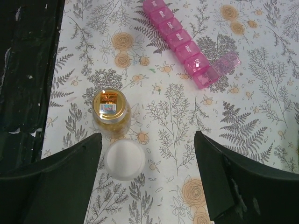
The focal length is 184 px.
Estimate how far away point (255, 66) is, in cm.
35.6
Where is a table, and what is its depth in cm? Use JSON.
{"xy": [175, 121], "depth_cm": 30.8}
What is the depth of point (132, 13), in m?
0.36
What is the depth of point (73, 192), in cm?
9.6
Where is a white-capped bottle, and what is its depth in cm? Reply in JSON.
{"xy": [124, 159], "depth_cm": 19.9}
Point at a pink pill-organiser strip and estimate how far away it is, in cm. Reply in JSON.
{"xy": [180, 42], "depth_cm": 32.5}
